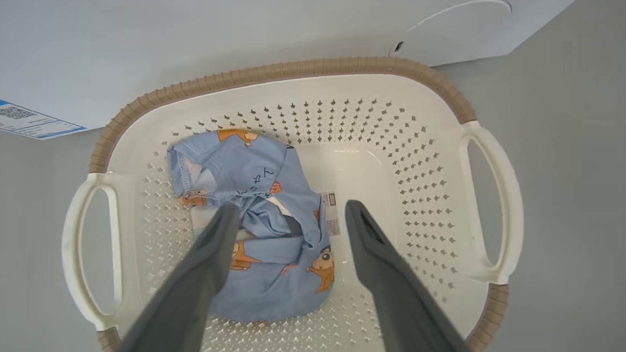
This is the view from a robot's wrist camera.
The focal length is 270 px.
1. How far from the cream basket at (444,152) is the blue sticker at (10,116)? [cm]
That's roughly 39.1 cm.
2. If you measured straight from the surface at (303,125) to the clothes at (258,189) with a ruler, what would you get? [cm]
That's roughly 8.1 cm.
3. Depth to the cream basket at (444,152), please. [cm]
About 22.0 cm.
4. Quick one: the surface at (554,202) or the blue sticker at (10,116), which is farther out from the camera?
The surface at (554,202) sits farther back.
